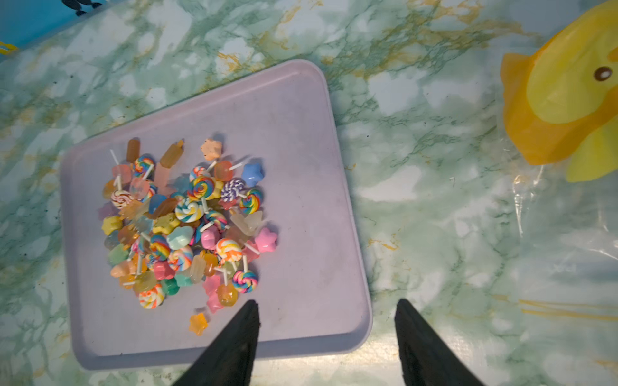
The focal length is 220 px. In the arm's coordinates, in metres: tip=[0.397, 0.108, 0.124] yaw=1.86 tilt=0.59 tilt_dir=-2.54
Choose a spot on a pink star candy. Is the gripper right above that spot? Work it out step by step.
Pink star candy: pixel (267, 237)
Going straight down, the gripper lands at: (346, 256)
Offset right in the picture ~ -0.079 m
Offset up in the picture ~ 0.015 m
Picture right, in the arm's axes = (cos(yaw), sin(yaw)) = (cos(1.86), sin(1.86)) = (-0.285, 0.958)
Picture up, in the arm's axes = (-sin(yaw), cos(yaw)) = (-0.958, -0.285)
Move = offset right * picture right + offset up * picture up = -0.079 * (-0.285, 0.958) + 0.015 * (-0.958, -0.285) = (0.008, -0.080) m
New position = tip + move = (0.397, 0.108) + (0.008, -0.080) = (0.405, 0.028) m
Length of the move = sqrt(0.008**2 + (-0.080)**2) = 0.080 m
Lined up (within 0.02 m)? 0.080 >= 0.02, so no
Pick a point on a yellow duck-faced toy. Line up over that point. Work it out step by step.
Yellow duck-faced toy: pixel (561, 83)
Going straight down, the gripper lands at: (346, 256)
Offset right in the picture ~ 0.147 m
Offset up in the picture ~ 0.120 m
Picture right, in the arm's axes = (cos(yaw), sin(yaw)) = (cos(1.86), sin(1.86)) = (-0.285, 0.958)
Picture up, in the arm's axes = (-sin(yaw), cos(yaw)) = (-0.958, -0.285)
Move = offset right * picture right + offset up * picture up = 0.147 * (-0.285, 0.958) + 0.120 * (-0.958, -0.285) = (-0.157, 0.107) m
New position = tip + move = (0.397, 0.108) + (-0.157, 0.107) = (0.240, 0.215) m
Length of the move = sqrt((-0.157)**2 + 0.107**2) = 0.190 m
Lined up before moving (within 0.02 m)? 0.190 >= 0.02, so no
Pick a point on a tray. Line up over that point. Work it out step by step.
Tray: pixel (267, 114)
Going straight down, the gripper lands at: (346, 256)
Offset right in the picture ~ -0.085 m
Offset up in the picture ~ 0.139 m
Picture right, in the arm's axes = (cos(yaw), sin(yaw)) = (cos(1.86), sin(1.86)) = (-0.285, 0.958)
Picture up, in the arm's axes = (-sin(yaw), cos(yaw)) = (-0.958, -0.285)
Move = offset right * picture right + offset up * picture up = -0.085 * (-0.285, 0.958) + 0.139 * (-0.958, -0.285) = (-0.109, -0.121) m
New position = tip + move = (0.397, 0.108) + (-0.109, -0.121) = (0.288, -0.013) m
Length of the move = sqrt((-0.109)**2 + (-0.121)**2) = 0.163 m
Lined up before moving (within 0.02 m)? 0.163 >= 0.02, so no
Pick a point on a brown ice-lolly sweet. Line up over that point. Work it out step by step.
Brown ice-lolly sweet: pixel (134, 142)
Going straight down, the gripper lands at: (346, 256)
Offset right in the picture ~ -0.273 m
Offset up in the picture ~ 0.122 m
Picture right, in the arm's axes = (cos(yaw), sin(yaw)) = (cos(1.86), sin(1.86)) = (-0.285, 0.958)
Picture up, in the arm's axes = (-sin(yaw), cos(yaw)) = (-0.958, -0.285)
Move = offset right * picture right + offset up * picture up = -0.273 * (-0.285, 0.958) + 0.122 * (-0.958, -0.285) = (-0.039, -0.296) m
New position = tip + move = (0.397, 0.108) + (-0.039, -0.296) = (0.358, -0.188) m
Length of the move = sqrt((-0.039)**2 + (-0.296)**2) = 0.299 m
Lined up before moving (within 0.02 m)? 0.299 >= 0.02, so no
